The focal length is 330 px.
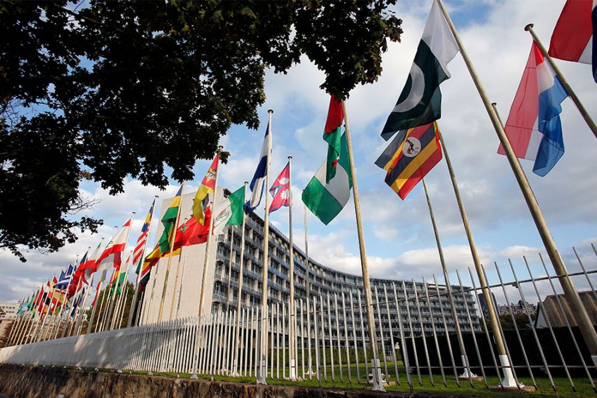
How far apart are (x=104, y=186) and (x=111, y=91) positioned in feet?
8.36

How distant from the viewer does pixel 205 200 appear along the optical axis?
41.9 feet

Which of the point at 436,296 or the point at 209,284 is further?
the point at 209,284

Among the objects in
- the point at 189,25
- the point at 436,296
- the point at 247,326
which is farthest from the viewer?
the point at 247,326

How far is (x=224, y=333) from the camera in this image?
28.0ft

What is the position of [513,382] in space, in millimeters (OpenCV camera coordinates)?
(4028, 3432, 6094)

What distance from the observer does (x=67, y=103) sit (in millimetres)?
7910

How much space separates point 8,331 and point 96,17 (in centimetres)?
7870

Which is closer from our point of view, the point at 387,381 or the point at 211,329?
the point at 387,381

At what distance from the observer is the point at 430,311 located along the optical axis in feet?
15.3

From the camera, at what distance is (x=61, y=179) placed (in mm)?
8516

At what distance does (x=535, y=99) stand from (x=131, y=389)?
40.9 feet

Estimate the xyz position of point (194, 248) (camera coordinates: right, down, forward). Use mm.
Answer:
(-13916, 6624, 43656)

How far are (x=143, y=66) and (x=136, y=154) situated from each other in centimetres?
247

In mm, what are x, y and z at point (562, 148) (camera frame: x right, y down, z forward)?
(5395, -1038, 6664)

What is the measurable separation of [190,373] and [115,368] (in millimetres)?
4917

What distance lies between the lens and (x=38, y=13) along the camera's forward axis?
6750 millimetres

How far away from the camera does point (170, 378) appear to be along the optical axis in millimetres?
8297

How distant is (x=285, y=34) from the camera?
5.79 meters

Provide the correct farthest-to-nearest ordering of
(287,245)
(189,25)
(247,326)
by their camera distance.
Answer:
(287,245) > (247,326) > (189,25)

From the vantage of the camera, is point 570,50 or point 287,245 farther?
point 287,245

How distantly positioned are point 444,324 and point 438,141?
5957 mm

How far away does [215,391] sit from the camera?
6.79 m
